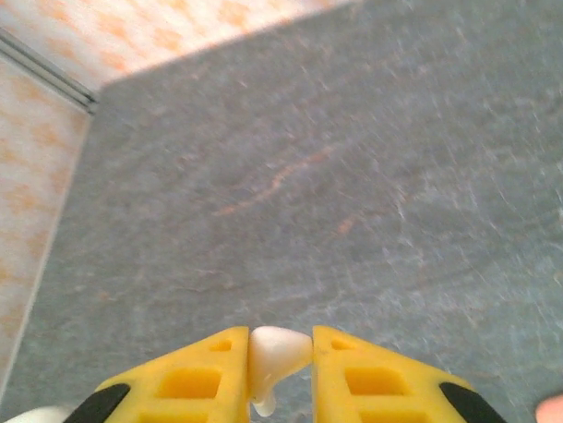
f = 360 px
What is the depth value of the point at (325,257) in millimeters?
Approx. 398 millimetres
What is the depth value of the point at (277,161) in millimeters?
Approx. 474 millimetres
What is the depth value of the point at (207,196) in millimeters?
Approx. 510 millimetres
What is the depth value of the point at (73,388) in millimeters?
Approx. 501 millimetres
